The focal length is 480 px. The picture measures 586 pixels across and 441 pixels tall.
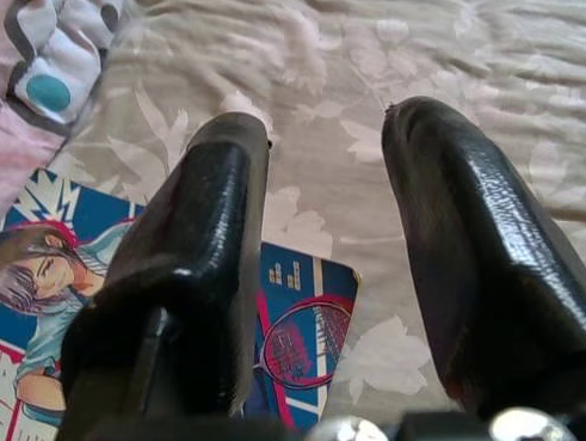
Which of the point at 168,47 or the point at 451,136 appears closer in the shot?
the point at 451,136

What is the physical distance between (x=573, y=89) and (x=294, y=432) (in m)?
0.40

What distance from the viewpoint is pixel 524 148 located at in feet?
1.10

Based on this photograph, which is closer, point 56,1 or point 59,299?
point 59,299

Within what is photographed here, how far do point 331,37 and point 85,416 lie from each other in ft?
1.25

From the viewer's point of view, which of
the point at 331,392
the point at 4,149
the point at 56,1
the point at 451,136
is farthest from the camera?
the point at 56,1

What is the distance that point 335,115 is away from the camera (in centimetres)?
35.4

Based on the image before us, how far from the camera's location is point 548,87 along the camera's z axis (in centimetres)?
36.5

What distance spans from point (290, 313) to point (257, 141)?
187mm

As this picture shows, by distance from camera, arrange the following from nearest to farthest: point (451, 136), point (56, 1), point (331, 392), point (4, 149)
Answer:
point (451, 136), point (331, 392), point (4, 149), point (56, 1)

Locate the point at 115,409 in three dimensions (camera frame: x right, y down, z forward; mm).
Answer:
(-24, 25, 67)

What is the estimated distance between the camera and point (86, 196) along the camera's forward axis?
30.4cm

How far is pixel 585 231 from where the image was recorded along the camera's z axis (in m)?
0.30

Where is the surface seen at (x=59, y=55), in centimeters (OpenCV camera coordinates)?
(-17.2, -12.2, 36.0)

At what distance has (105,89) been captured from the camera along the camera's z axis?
0.37m

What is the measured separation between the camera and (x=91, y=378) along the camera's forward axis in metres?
0.07

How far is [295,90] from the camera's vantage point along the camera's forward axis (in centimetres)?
36.8

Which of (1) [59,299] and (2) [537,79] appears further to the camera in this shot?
(2) [537,79]

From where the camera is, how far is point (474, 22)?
0.41 metres

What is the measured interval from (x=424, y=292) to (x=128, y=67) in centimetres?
35.8

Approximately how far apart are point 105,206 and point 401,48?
260 mm

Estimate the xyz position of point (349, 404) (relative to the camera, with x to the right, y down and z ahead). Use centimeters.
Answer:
(2.9, 9.6, 25.3)

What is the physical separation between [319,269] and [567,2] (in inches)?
14.17
